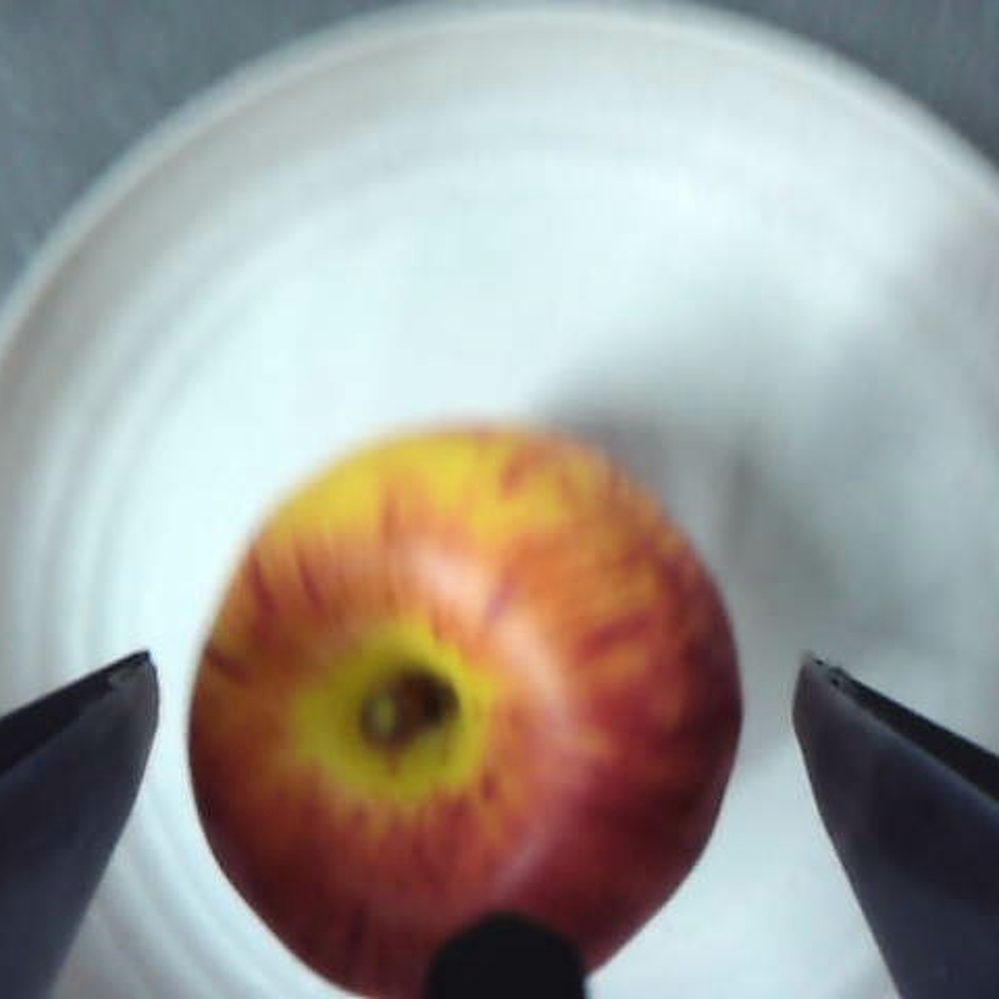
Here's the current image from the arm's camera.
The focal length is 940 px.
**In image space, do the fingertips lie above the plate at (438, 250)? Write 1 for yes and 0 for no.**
0.

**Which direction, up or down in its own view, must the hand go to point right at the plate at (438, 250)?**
Go up.

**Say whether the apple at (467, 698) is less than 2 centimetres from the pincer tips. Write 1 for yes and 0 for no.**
0

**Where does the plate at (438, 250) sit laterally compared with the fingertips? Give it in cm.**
About 1.0 centimetres to the left, I think.

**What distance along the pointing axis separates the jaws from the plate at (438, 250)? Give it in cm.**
5.4 centimetres in the pointing direction.

